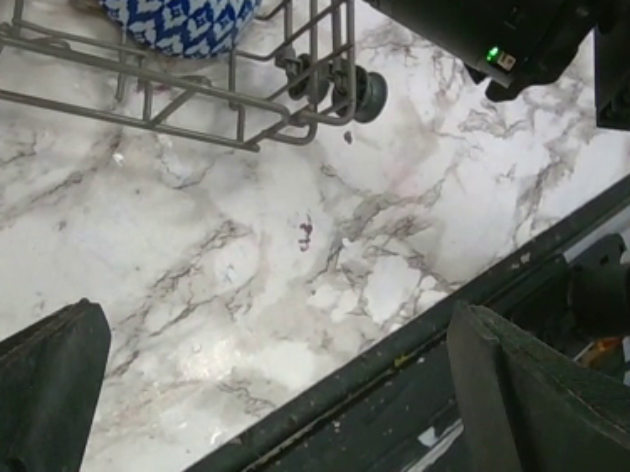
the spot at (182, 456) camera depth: 365 mm
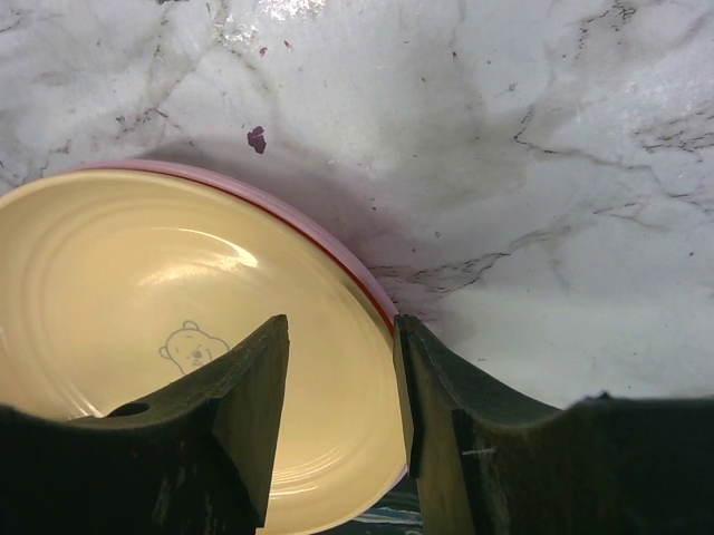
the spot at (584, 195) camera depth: 134 mm
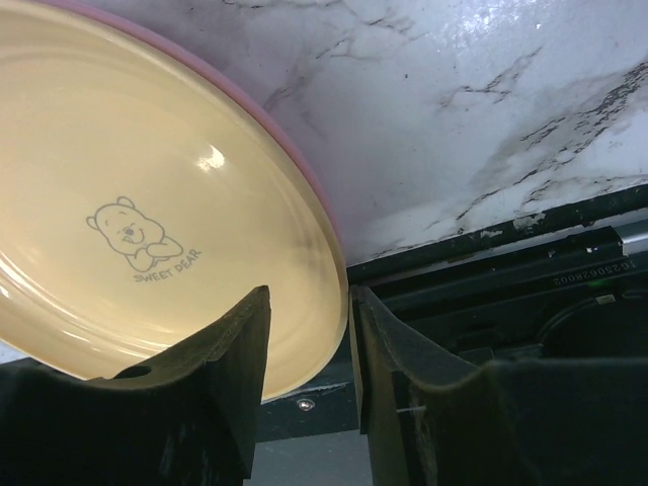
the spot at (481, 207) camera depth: 168 mm
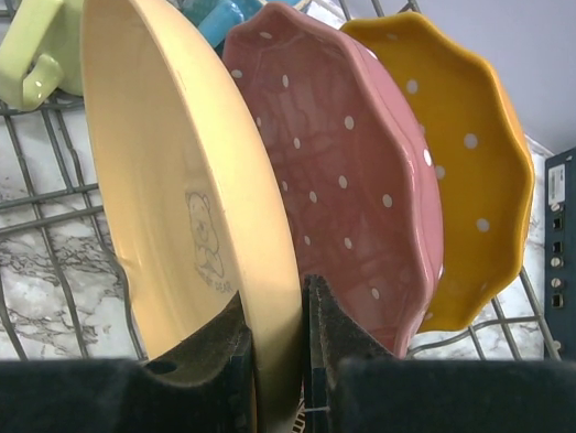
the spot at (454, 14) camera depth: 419 mm
